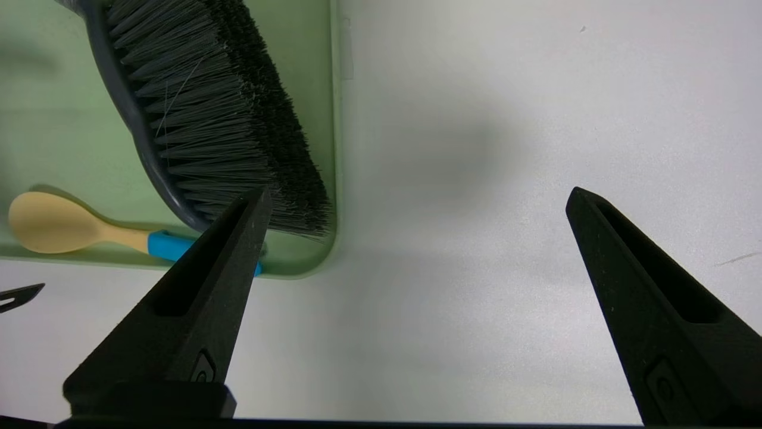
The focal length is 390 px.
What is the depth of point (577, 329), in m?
0.212
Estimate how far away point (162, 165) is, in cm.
18.4
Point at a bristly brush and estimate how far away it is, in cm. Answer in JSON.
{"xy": [220, 113], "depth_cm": 17.1}
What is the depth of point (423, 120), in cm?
20.8
